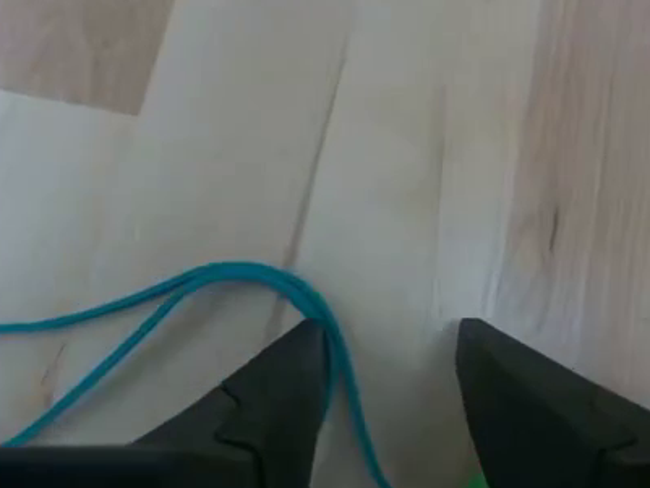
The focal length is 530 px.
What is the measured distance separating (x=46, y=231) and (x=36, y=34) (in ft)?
0.128

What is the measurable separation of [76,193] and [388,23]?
0.066 meters

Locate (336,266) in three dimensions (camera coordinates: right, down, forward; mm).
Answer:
(2, 4, 93)

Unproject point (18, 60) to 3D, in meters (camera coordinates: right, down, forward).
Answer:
(-0.059, -0.035, 0.103)

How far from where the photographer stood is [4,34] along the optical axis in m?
0.104

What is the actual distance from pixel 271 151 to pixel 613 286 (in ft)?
0.214

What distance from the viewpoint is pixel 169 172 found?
9.8 centimetres

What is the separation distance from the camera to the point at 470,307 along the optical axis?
0.298 feet

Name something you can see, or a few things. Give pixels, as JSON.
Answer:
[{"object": "teal band", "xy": [112, 336]}]

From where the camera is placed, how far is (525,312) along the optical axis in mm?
90

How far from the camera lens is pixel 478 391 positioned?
3.19 inches

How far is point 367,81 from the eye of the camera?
0.098 metres

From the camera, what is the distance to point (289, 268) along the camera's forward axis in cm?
9.4

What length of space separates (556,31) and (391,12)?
31 millimetres

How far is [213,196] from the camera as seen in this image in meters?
0.097
